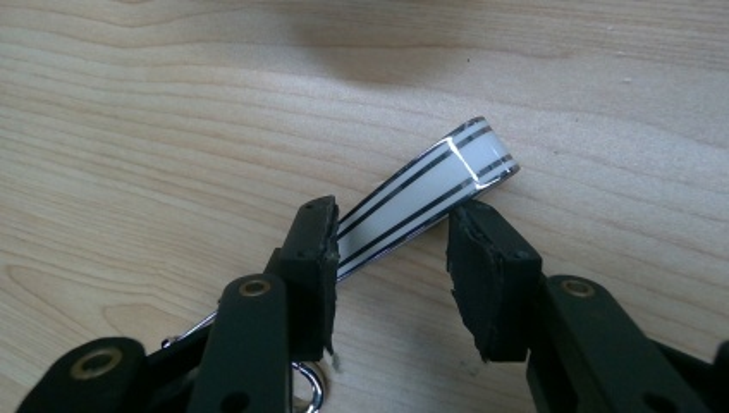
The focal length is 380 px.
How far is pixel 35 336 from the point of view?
16.3cm

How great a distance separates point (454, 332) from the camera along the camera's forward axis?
0.378ft

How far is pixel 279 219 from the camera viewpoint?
13.3 cm

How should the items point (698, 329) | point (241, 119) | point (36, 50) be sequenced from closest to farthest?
point (698, 329) < point (241, 119) < point (36, 50)

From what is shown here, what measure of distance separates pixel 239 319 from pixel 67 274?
0.145m

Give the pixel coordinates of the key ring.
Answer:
(317, 389)

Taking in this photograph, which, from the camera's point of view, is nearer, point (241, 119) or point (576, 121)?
point (576, 121)

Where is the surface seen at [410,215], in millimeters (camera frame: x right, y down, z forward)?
(14, 3, 113)

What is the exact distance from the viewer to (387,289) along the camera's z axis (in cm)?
12.1

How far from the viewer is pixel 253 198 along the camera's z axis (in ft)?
0.445

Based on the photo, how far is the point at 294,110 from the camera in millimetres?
132

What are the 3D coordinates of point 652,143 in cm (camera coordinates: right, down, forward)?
(8.0, -1.7, 10.2)

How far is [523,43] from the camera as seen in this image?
0.112m

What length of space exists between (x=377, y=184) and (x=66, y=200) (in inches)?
5.46

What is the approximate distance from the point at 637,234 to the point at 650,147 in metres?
0.025

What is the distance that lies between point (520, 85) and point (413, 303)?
0.245 ft

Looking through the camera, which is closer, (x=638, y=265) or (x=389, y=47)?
(x=638, y=265)

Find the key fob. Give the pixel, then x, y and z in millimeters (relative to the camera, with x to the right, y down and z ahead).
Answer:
(422, 183), at (17, -7, 111)

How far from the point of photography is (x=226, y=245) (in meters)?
0.138
